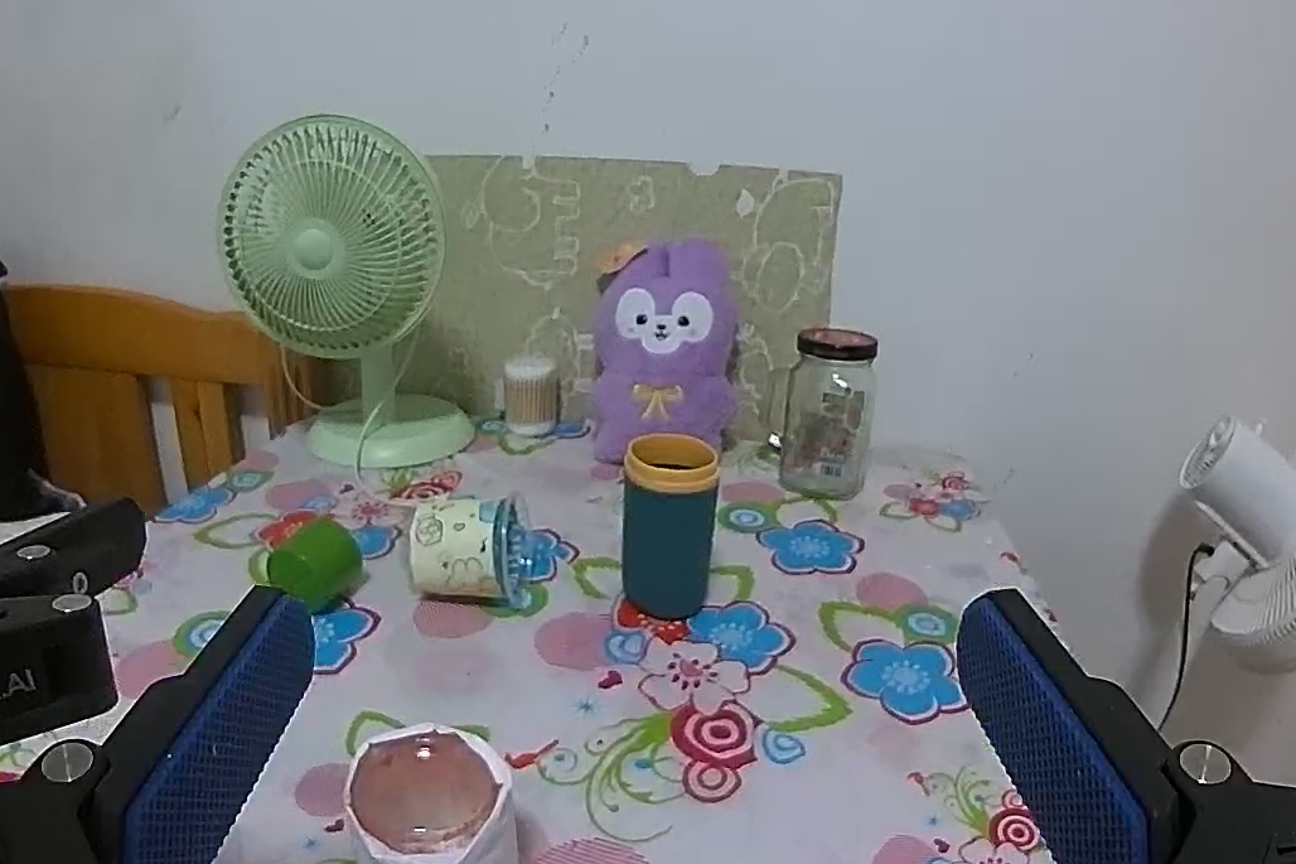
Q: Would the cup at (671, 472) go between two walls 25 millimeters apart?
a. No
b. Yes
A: a. No
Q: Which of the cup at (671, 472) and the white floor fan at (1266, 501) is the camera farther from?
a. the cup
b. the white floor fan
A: b. the white floor fan
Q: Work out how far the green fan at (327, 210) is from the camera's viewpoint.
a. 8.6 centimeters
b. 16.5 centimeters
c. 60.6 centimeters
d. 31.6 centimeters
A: c. 60.6 centimeters
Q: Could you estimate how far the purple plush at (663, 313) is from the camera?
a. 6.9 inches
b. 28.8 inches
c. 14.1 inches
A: b. 28.8 inches
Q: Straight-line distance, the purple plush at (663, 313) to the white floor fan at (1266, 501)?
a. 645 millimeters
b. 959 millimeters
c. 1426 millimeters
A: a. 645 millimeters
